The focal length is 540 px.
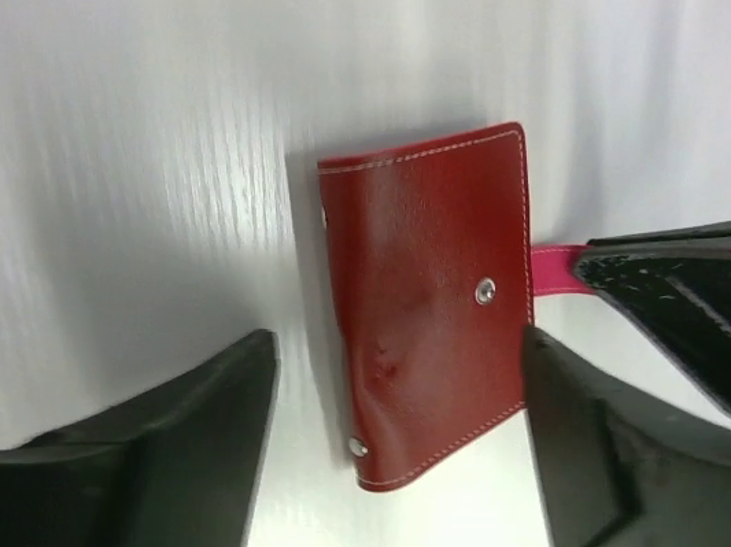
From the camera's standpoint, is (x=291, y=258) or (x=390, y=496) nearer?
(x=291, y=258)

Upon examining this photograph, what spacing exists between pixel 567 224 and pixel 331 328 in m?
0.115

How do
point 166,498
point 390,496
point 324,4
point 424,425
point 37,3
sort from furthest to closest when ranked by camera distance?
point 390,496
point 424,425
point 324,4
point 37,3
point 166,498

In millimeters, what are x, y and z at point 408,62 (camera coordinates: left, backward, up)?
(-13, -160, 63)

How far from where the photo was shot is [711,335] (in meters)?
0.183

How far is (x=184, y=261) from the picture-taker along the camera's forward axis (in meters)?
0.135

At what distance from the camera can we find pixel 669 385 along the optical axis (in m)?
0.306

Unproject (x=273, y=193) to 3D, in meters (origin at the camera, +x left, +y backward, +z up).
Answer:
(0.024, -0.145, 0.021)

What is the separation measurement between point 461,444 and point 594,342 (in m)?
0.104

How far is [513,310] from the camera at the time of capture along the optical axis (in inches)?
7.29

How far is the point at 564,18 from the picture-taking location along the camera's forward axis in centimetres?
19.4

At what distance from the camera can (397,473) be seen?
170mm

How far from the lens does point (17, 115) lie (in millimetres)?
110

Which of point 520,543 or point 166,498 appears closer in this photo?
point 166,498

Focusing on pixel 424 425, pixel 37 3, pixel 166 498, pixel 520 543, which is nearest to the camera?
pixel 166 498

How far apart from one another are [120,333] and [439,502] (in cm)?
14.0

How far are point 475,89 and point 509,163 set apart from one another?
2.8 cm

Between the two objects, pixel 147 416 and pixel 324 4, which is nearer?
pixel 147 416

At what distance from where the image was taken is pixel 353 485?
0.181m

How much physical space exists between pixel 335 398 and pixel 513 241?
7.8 centimetres

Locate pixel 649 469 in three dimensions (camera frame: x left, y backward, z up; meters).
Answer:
(-0.038, -0.070, -0.026)

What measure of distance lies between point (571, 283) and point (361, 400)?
10.7 cm

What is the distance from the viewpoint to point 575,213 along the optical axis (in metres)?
0.221
